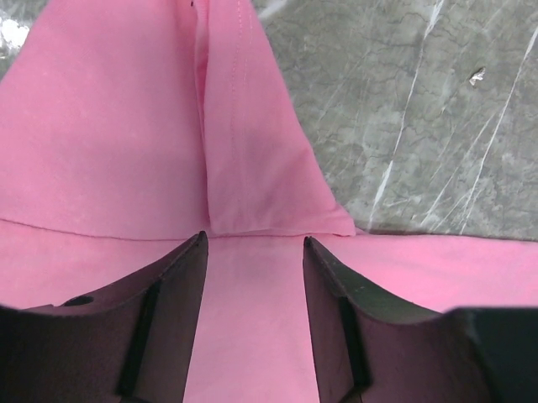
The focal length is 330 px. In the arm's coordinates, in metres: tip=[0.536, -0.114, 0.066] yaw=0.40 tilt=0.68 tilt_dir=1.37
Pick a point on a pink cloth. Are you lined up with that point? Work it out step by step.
Pink cloth: at (150, 129)
Spot straight below the gripper: (227, 212)
Gap right in the picture ≈ -0.037 m
Gap up in the picture ≈ 0.047 m
Picture right, in the arm's axes = (cos(yaw), sin(yaw)) = (cos(0.40), sin(0.40)) = (0.921, 0.389)
Picture up, in the arm's axes = (-sin(yaw), cos(yaw)) = (-0.389, 0.921)
Move = gap right × picture right + gap up × picture up = -0.037 × (0.921, 0.389) + 0.047 × (-0.389, 0.921) = (-0.052, 0.029) m
Goal = tip + move = (0.536, -0.114) + (-0.052, 0.029) = (0.484, -0.085) m
Distance to move = √((-0.052)² + 0.029²) = 0.060 m
Lined up (within 0.02 m)? 0.060 ≥ 0.02, so no
